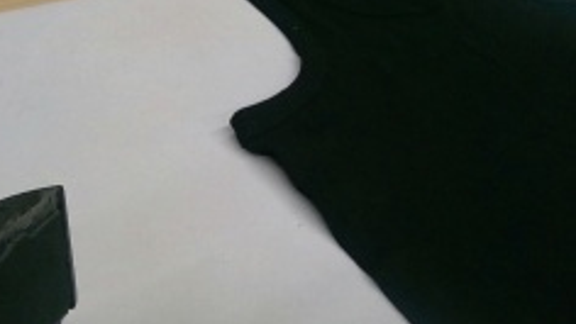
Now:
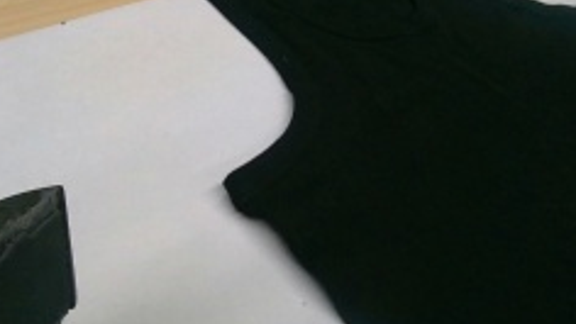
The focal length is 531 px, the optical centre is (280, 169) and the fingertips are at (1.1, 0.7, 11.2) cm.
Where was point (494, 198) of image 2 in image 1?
[489, 147]
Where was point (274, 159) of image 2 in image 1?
[278, 106]
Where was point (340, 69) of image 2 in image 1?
[347, 38]
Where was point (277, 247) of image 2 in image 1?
[279, 178]
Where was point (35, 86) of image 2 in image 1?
[63, 42]
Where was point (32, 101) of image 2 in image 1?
[60, 54]
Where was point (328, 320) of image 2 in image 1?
[323, 240]
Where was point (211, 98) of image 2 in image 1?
[223, 57]
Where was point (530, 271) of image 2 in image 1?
[521, 209]
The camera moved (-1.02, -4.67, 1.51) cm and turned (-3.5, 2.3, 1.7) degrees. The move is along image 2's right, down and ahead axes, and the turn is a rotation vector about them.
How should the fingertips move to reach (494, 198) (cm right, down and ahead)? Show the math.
In image 1: (489, 147)
Lens distortion: small
Without the rotation = (489, 147) rotated by (3.5, -2.3, -1.7) degrees = (464, 109)
Shift in y = 109 - 198 = -89 px
Pixels from centre = 109 - 169 = -60 px
Depth = (focal length * move down - pixels from centre * move ahead) / shift = (531 * (-4.67) - (-60) * 1.51) / (-89) = (-2479.77 - (-90.6)) / (-89) = -2389.17 / (-89) = 26.8 cm
Right of the camera = (x - centre x) * depth / focal length = (494 - 280) * 26.8 / 531 = 10.8 cm
Down from the camera = (y - centre y) * depth / focal length = (198 - 169) * 26.8 / 531 = 1.5 cm
Offset = (right, down, depth) - fingertips = (10.8, 1.5, 26.8) - (1.1, 0.7, 11.2) = (9.7, 0.8, 15.6) cm
Would the fingertips close on that exact spot? no
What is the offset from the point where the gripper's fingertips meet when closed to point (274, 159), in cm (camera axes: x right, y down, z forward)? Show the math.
In image 1: (278, 106)
Lens distortion: small
Without the rotation = (278, 106) rotated by (3.5, -2.3, -1.7) degrees = (254, 73)
Shift in y = 73 - 159 = -86 px
Pixels from centre = 73 - 169 = -96 px
Depth = (focal length * move down - pixels from centre * move ahead) / shift = (531 * (-4.67) - (-96) * 1.51) / (-86) = (-2479.77 - (-144.96)) / (-86) = -2334.81 / (-86) = 27.1 cm
Right of the camera = (x - centre x) * depth / focal length = (274 - 280) * 27.1 / 531 = -0.3 cm
Down from the camera = (y - centre y) * depth / focal length = (159 - 169) * 27.1 / 531 = -0.5 cm
Offset = (right, down, depth) - fingertips = (-0.3, -0.5, 27.1) - (1.1, 0.7, 11.2) = (-1.4, -1.2, 15.9) cm
Would the fingertips close on that exact spot? no
